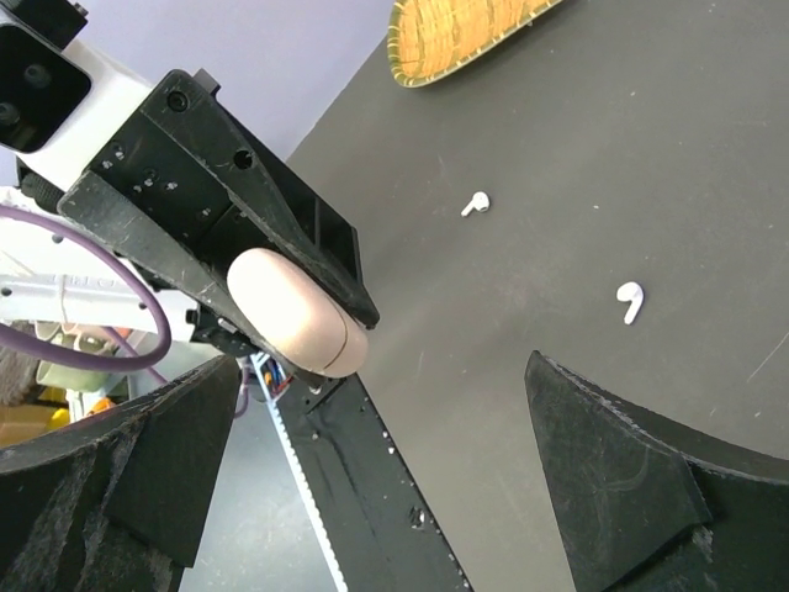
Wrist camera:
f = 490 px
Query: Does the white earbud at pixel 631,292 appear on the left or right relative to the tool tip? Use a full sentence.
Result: Relative to the end effector, the white earbud at pixel 631,292 falls on the right.
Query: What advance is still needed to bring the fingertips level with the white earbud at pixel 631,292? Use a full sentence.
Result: In the gripper's forward direction, the gap from the tips to the white earbud at pixel 631,292 measures 16.3 cm.
